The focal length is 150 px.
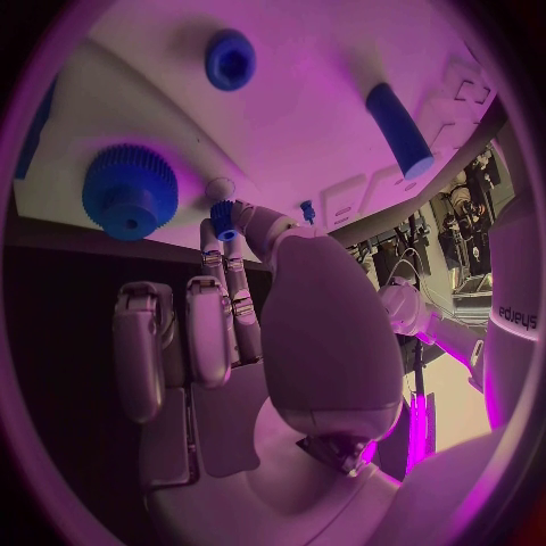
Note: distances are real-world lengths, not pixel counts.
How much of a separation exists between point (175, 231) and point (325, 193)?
15.6 centimetres

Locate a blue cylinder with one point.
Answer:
(399, 127)

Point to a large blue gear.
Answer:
(127, 188)

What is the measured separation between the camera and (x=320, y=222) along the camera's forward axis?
0.754 ft

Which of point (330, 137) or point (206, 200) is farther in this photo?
point (206, 200)

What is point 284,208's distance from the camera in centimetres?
16.3

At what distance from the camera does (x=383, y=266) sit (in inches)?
47.05

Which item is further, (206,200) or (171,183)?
(206,200)

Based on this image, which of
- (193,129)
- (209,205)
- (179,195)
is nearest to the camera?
(193,129)

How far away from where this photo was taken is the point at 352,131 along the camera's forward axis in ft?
0.236

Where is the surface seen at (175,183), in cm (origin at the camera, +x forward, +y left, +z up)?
(7.5, 5.5, 4.2)

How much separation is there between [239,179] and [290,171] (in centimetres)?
3.8

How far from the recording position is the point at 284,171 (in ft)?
0.326

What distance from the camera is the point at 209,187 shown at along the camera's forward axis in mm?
97

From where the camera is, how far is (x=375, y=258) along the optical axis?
1.246 meters

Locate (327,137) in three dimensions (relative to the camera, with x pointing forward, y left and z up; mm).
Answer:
(73, -34, 64)

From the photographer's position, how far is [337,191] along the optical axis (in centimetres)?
14.5

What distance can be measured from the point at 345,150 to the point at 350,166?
28 millimetres

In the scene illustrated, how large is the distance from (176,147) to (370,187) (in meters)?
0.198
